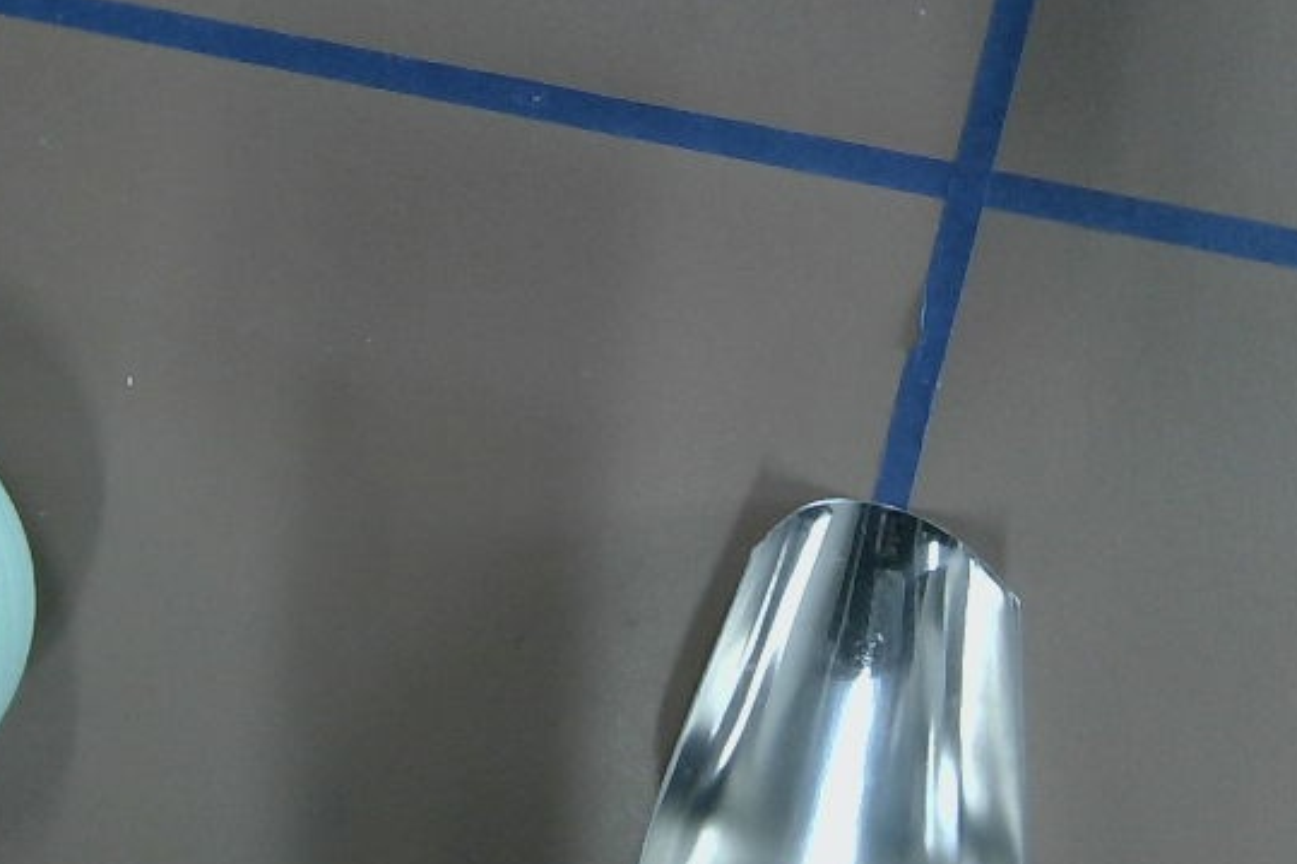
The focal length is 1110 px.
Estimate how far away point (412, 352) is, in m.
0.318
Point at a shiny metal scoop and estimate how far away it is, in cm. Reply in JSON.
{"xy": [836, 821], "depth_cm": 28.7}
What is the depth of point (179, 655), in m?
0.335
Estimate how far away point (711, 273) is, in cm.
30.7
